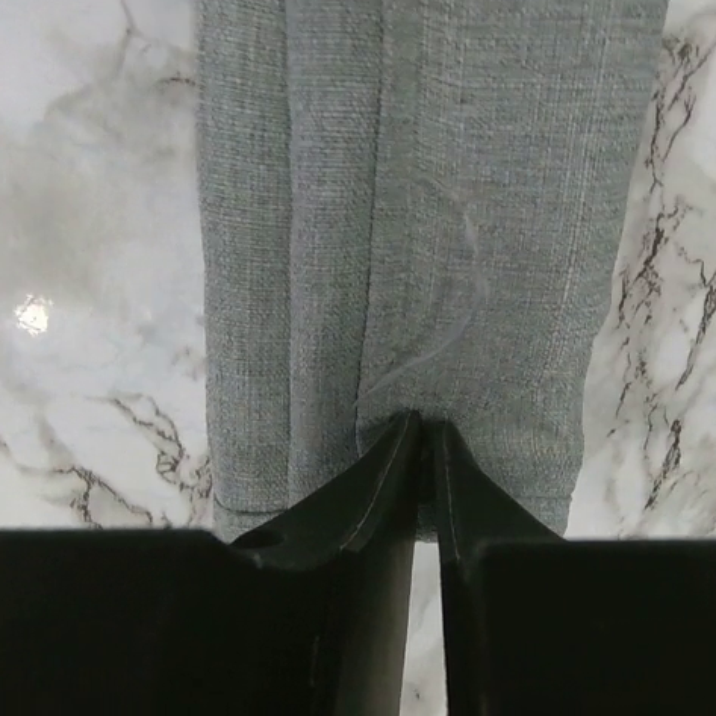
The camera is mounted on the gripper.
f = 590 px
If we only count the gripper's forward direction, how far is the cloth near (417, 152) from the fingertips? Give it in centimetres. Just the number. 3
